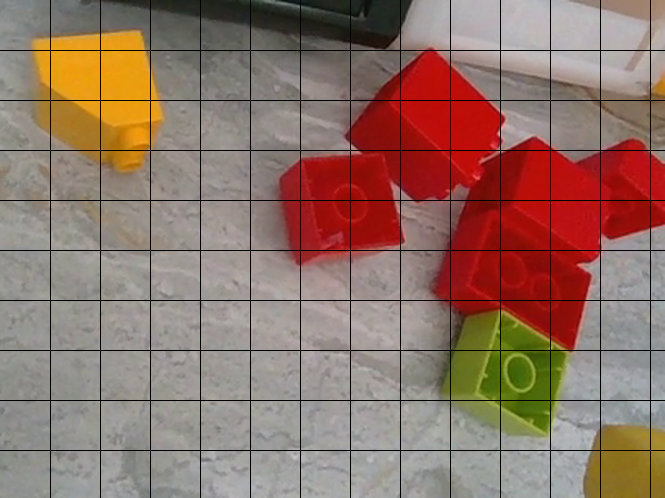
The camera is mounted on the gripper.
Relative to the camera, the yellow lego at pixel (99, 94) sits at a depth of 0.179 m.
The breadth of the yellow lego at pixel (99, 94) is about 0.038 m.
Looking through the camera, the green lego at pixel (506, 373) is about 0.213 m away.
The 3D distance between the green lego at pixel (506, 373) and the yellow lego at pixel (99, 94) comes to 0.157 m.
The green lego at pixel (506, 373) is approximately 0.037 m in width.
